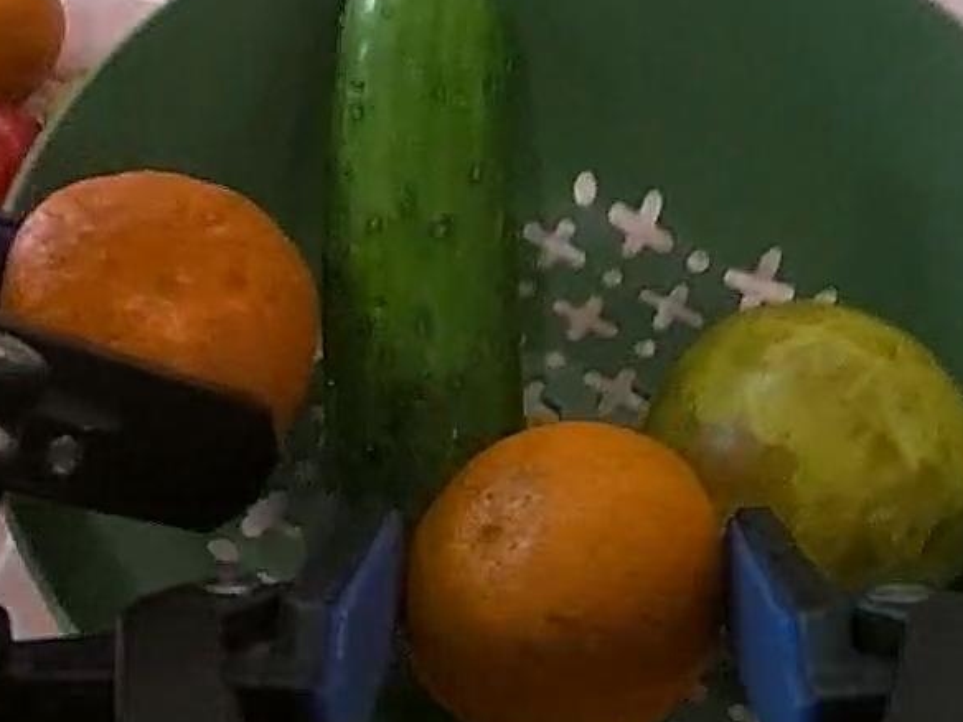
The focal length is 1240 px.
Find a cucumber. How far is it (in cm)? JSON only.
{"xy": [422, 187], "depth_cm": 21.7}
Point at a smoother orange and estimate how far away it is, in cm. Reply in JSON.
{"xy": [571, 582], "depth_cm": 13.1}
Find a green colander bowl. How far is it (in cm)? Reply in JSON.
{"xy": [917, 55], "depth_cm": 24.0}
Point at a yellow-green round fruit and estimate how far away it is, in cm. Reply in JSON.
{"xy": [835, 434], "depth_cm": 19.7}
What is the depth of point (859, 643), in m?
0.104
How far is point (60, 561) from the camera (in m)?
0.161
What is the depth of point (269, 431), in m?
0.143
